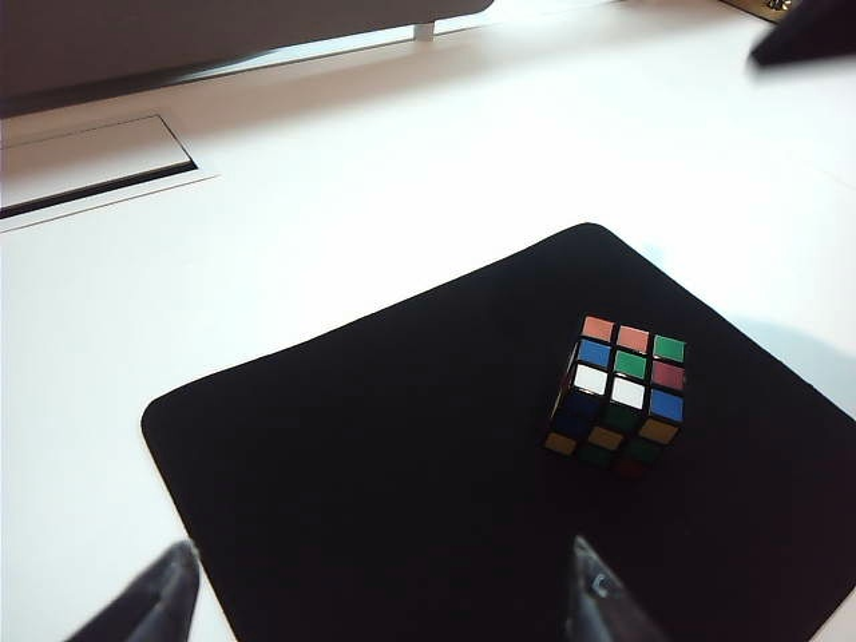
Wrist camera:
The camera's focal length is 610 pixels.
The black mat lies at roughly thirty-two centimetres from the camera.
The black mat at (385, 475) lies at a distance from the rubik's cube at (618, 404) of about thirteen centimetres.
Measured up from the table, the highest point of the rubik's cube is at six centimetres.
